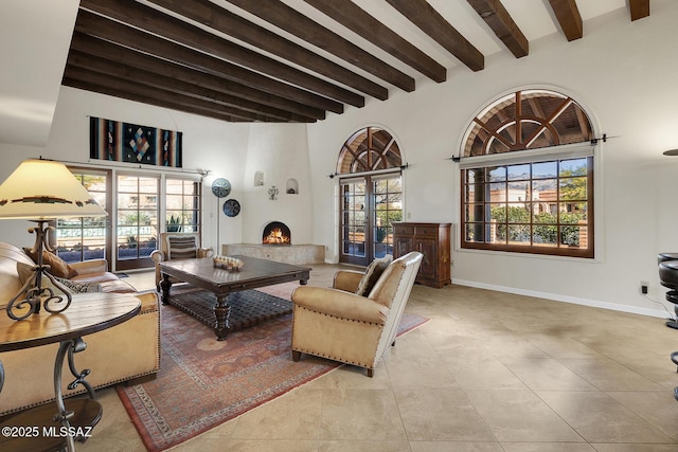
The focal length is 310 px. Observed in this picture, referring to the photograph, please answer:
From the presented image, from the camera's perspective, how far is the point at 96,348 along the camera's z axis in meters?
1.95

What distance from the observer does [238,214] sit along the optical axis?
7.75 m

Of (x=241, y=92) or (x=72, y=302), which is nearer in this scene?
(x=72, y=302)

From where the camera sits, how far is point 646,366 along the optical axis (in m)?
2.37

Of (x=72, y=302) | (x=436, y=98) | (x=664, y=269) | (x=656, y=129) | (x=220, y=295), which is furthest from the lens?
(x=436, y=98)

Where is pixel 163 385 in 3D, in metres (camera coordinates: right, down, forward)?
(-1.19, 1.09, 2.11)

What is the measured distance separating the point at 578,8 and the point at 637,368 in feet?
13.3

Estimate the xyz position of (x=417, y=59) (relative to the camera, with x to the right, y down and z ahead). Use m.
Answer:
(1.19, -2.50, 4.64)

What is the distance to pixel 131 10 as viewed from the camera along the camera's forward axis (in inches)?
137

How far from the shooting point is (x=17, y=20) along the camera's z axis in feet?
6.86

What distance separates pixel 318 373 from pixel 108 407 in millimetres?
1311

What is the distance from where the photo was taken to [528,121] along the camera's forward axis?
14.9 ft

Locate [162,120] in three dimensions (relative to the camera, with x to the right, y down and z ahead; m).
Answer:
(-3.79, -2.28, 6.65)

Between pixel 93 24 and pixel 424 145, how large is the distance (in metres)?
4.89

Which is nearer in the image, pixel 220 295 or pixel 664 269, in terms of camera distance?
pixel 664 269

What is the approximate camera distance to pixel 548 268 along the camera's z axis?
14.2ft

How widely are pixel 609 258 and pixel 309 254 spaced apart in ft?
17.6

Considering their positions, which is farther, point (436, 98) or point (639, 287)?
point (436, 98)

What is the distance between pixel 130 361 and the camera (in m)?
2.07

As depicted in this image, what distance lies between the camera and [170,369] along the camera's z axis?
2.32 m

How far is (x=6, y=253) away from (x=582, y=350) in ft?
16.2

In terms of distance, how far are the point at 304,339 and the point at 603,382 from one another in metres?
2.14

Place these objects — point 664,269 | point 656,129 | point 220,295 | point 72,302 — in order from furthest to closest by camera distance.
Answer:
point 656,129
point 220,295
point 664,269
point 72,302
